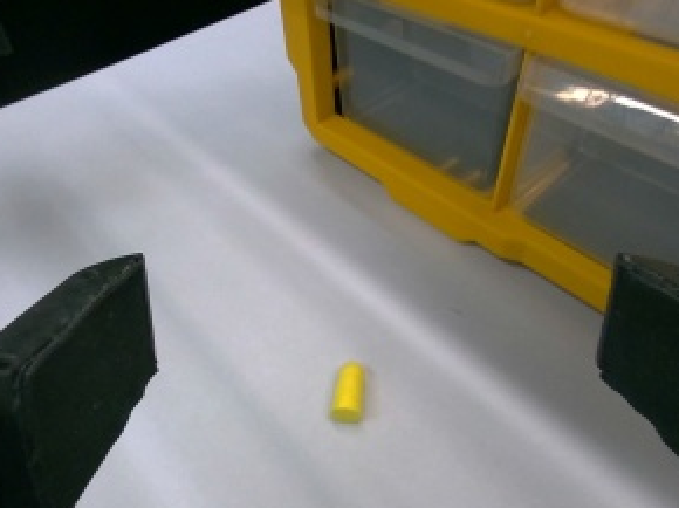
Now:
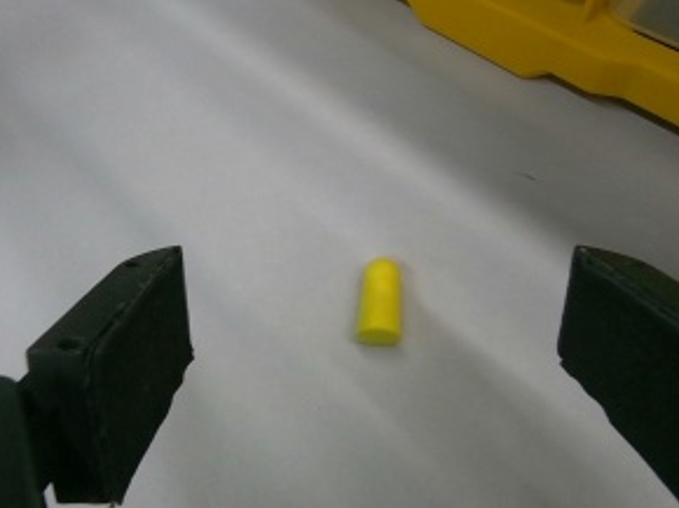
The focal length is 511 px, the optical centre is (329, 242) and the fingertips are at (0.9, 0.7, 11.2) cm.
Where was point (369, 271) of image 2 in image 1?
[342, 369]
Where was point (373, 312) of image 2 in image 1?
[342, 397]
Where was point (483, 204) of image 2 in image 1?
[426, 329]
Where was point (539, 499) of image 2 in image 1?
out of view
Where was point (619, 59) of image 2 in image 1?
[514, 237]
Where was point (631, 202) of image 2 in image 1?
[528, 334]
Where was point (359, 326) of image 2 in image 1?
[332, 407]
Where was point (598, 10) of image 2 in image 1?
[501, 205]
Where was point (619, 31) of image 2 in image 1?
[514, 220]
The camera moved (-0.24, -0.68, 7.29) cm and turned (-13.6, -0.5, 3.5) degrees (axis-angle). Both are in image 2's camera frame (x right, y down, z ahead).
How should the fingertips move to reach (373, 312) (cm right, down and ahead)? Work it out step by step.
Match in image 1: (342, 397)
Lens distortion: small
Corrected for the turn = (342, 397) rotated by (13.6, 0.5, -3.5) degrees = (351, 270)
Parallax in y = 270 − 312 = -42 px
Pixels from centre = 270 − 242 = 28 px
Depth = (focal length × move down − pixels from centre × move ahead) ÷ parallax = (511 × (-0.68) − 28 × 7.29) ÷ (-42) = (-347.48 − 204.12) ÷ (-42) = -551.6 ÷ (-42) = 13.1 cm
Right of the camera = (x − centre x) × depth ÷ focal length = (373 − 329) × 13.1 ÷ 511 = 1.1 cm
Down from the camera = (y − centre y) × depth ÷ focal length = (312 − 242) × 13.1 ÷ 511 = 1.8 cm
From the fingertips = (right, down, depth) − fingertips = (1.1, 1.8, 13.1) − (0.9, 0.7, 11.2) = (0.2, 1.1, 1.9) cm
Would the fingertips close on that exact spot? maybe
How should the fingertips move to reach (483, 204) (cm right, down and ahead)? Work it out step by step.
Match in image 1: (426, 329)
Lens distortion: small
Corrected for the turn = (426, 329) rotated by (13.6, 0.5, -3.5) degrees = (431, 201)
Parallax in x = 431 − 483 = -52 px
Pixels from centre = 431 − 329 = 102 px
Depth = (focal length × move right − pixels from centre × move ahead) ÷ parallax = (511 × (-0.24) − 102 × 7.29) ÷ (-52) = (-122.64 − 743.58) ÷ (-52) = -866.22 ÷ (-52) = 16.7 cm
Right of the camera = (x − centre x) × depth ÷ focal length = (483 − 329) × 16.7 ÷ 511 = 5.0 cm
Down from the camera = (y − centre y) × depth ÷ focal length = (204 − 242) × 16.7 ÷ 511 = -1.2 cm
From the fingertips = (right, down, depth) − fingertips = (5.0, -1.2, 16.7) − (0.9, 0.7, 11.2) = (4.1, -1.9, 5.5) cm
Would the fingertips close on that exact spot? no
